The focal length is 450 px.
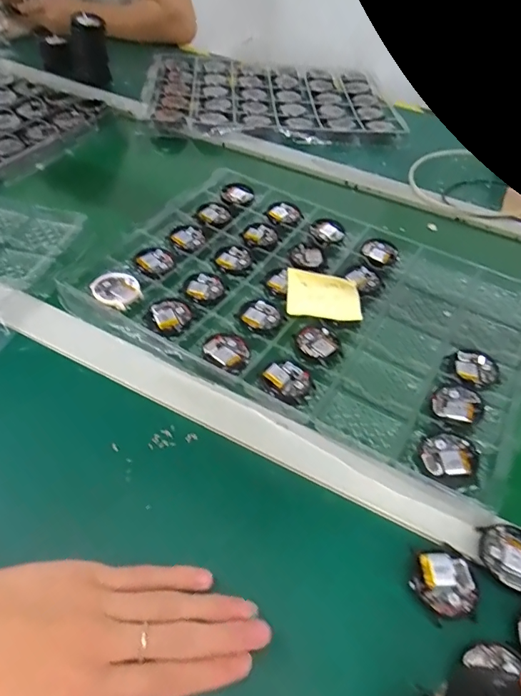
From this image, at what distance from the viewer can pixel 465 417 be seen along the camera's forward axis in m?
0.383

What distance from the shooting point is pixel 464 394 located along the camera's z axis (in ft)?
1.308

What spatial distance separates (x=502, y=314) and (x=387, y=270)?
0.432ft

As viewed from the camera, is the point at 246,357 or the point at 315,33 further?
the point at 315,33

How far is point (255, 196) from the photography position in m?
0.598

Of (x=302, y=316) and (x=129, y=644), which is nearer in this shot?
(x=129, y=644)

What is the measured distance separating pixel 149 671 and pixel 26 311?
0.336 m

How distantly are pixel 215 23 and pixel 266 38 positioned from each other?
196 mm

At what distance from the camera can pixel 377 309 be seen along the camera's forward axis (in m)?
0.475

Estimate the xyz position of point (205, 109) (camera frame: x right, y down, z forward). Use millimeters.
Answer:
(-92, -399, 750)

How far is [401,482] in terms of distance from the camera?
0.346 meters

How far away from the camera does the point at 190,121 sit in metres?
0.715

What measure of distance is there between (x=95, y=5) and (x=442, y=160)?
33.21 inches

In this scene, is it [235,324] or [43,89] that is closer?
[235,324]

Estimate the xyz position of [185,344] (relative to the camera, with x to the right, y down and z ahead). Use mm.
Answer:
(-71, -4, 423)

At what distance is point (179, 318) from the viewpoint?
0.439 metres

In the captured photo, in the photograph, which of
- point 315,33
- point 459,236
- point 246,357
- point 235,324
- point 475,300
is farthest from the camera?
point 315,33

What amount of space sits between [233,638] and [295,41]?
1.705 metres

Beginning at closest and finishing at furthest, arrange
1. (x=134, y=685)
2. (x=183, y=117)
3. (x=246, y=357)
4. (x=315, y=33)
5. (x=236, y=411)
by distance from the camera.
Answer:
(x=134, y=685), (x=236, y=411), (x=246, y=357), (x=183, y=117), (x=315, y=33)

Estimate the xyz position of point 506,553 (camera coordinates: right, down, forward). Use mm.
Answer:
(171, 143, 311)

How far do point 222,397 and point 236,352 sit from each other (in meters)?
0.052

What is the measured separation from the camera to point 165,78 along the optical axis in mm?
824

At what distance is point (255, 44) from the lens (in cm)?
144.1
